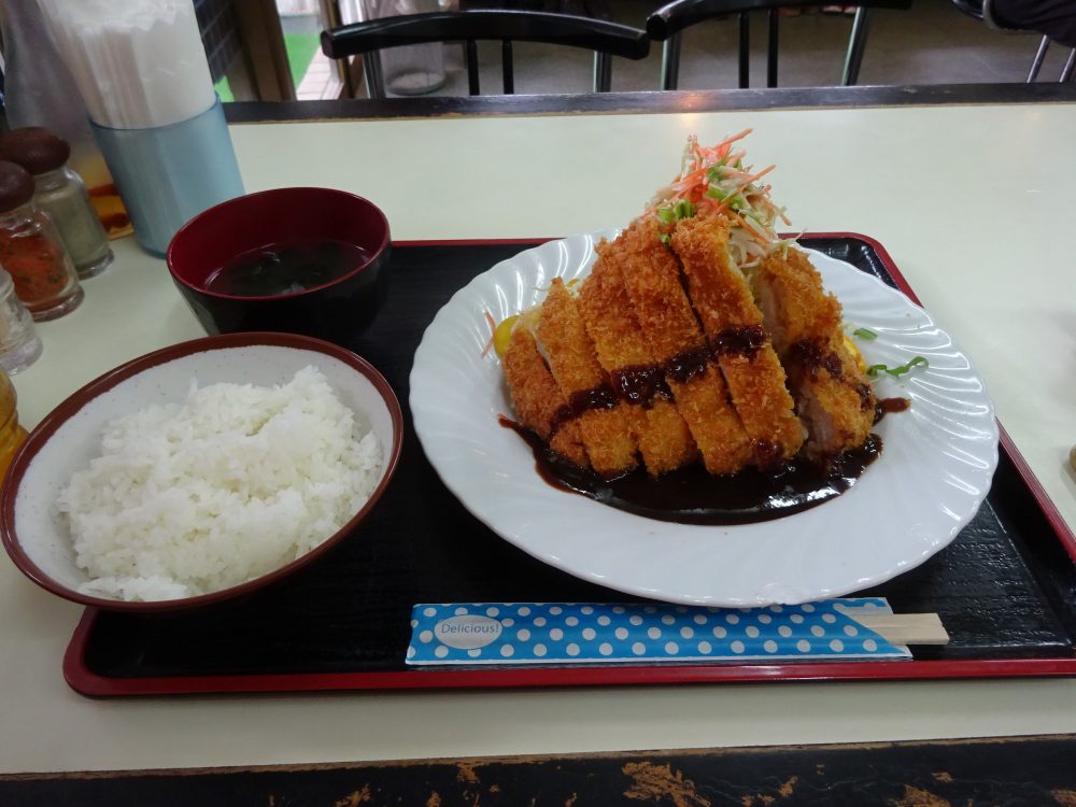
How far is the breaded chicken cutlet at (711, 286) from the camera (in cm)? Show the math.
Opposite edges: (498, 351), (859, 354)
True span ~ 16.8 cm
Span in pixels = sqrt((859 - 498)**2 + (354 - 351)**2) = 361 px
Focal length ~ 880 px
Depth = focal length * true span / span in pixels = 880 * 16.8 / 361 = 41.0 cm
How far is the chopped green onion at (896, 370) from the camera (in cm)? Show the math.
Opposite edges: (868, 374), (929, 362)
True span ~ 3.1 cm
Span in pixels = sqrt((929 - 868)**2 + (374 - 362)**2) = 62 px
Depth = focal length * true span / span in pixels = 880 * 3.1 / 62 = 44.0 cm
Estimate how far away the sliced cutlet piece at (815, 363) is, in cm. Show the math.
Opposite edges: (782, 245), (851, 449)
True span ~ 10.0 cm
Span in pixels = sqrt((851 - 782)**2 + (449 - 245)**2) = 215 px
Depth = focal length * true span / span in pixels = 880 * 10.0 / 215 = 40.9 cm
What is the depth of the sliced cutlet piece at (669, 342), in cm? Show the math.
Opposite edges: (629, 226), (731, 473)
True span ~ 12.4 cm
Span in pixels = sqrt((731 - 629)**2 + (473 - 226)**2) = 267 px
Depth = focal length * true span / span in pixels = 880 * 12.4 / 267 = 40.9 cm
